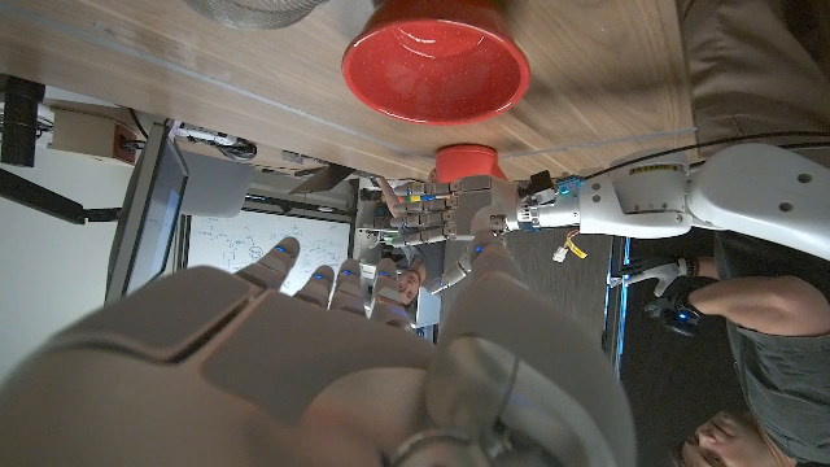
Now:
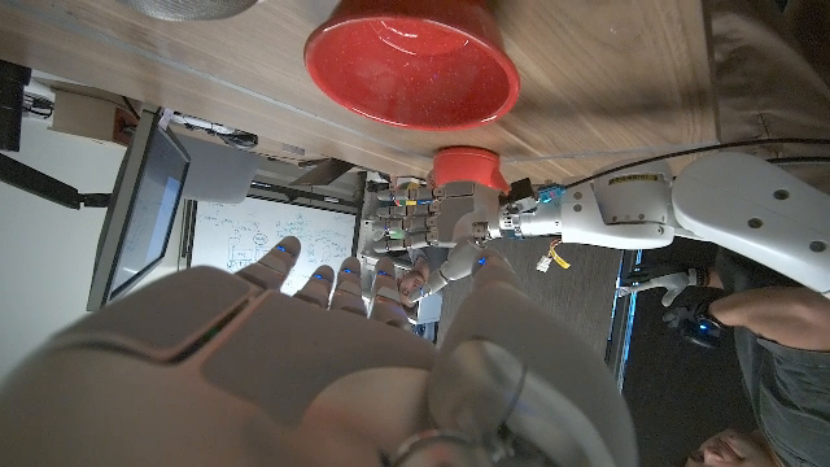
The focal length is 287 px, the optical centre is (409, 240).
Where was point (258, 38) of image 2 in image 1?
[286, 47]
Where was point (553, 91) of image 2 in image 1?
[550, 86]
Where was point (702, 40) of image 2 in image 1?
[677, 36]
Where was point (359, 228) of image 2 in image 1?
[354, 237]
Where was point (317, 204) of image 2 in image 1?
[311, 214]
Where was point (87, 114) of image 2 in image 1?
[87, 132]
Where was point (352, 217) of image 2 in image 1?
[346, 226]
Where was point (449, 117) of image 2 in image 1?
[461, 112]
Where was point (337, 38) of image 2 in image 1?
[368, 44]
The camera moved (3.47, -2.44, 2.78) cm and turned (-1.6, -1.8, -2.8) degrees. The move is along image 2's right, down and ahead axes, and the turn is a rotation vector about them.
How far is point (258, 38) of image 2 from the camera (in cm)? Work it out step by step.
In image 1: (286, 47)
Lens distortion: small, but non-square pixels can throw off triangulation
Estimated depth: about 28.9 cm
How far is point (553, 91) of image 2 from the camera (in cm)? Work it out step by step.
In image 1: (550, 86)
Lens distortion: small, but non-square pixels can throw off triangulation
Estimated depth: about 30.7 cm
